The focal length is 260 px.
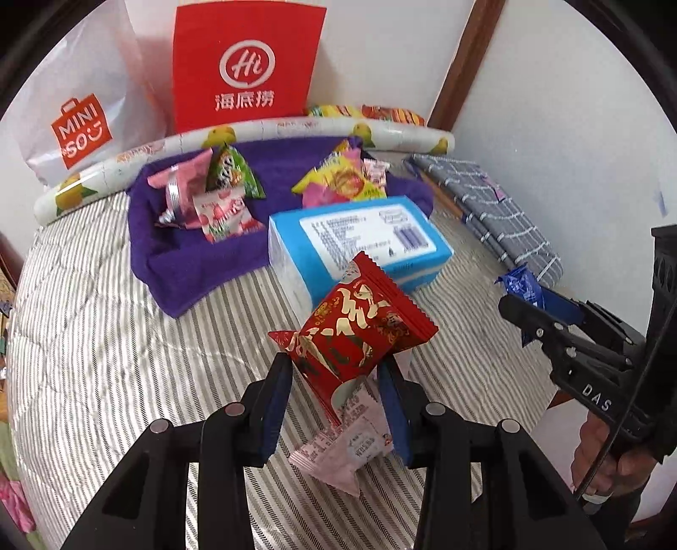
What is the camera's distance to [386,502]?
0.486ft

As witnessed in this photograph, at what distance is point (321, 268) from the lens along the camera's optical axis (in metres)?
0.185

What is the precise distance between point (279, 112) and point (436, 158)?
1.020 feet

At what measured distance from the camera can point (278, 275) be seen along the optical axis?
0.233m

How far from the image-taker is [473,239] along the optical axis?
1.192 ft

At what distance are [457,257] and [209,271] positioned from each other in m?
0.303

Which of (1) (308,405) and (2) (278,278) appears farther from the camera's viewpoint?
(2) (278,278)

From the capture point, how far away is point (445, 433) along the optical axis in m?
0.063

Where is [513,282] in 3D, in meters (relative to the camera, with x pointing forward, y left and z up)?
(0.162, -0.135, 0.008)

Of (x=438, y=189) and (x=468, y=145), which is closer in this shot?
(x=438, y=189)

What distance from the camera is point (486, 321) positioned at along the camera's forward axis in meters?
0.271

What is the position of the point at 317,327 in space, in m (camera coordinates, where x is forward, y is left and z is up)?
(0.114, 0.007, -0.015)

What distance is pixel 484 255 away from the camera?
0.347 m

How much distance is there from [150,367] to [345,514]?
0.625 ft

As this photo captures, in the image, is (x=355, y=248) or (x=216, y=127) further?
(x=216, y=127)

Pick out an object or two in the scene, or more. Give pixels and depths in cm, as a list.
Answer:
- purple cloth (203, 253): 20.1 cm

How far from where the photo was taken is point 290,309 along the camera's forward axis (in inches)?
9.04

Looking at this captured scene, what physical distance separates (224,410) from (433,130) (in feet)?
2.161
